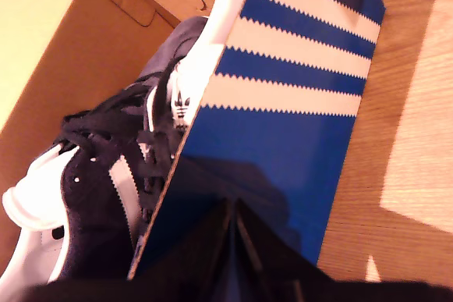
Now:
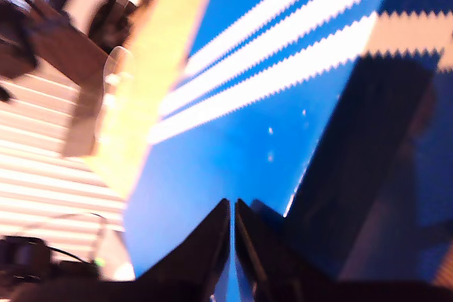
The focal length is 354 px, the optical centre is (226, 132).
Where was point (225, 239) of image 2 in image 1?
on the gripper
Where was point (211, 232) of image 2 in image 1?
on the gripper
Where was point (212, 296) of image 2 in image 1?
on the gripper
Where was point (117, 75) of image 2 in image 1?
out of view
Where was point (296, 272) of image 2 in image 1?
on the gripper
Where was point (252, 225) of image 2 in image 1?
on the gripper
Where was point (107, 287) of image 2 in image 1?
on the gripper
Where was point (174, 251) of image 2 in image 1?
on the gripper
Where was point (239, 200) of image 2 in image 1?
on the gripper
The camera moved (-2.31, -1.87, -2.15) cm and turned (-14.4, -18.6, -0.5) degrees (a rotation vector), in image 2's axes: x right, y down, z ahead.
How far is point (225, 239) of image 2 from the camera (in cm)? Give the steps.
Same point in image 1: it moves with the camera, so can't triangulate
Depth: about 10.5 cm
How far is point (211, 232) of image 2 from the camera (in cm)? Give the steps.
Same point in image 1: it moves with the camera, so can't triangulate
Depth: about 10.1 cm
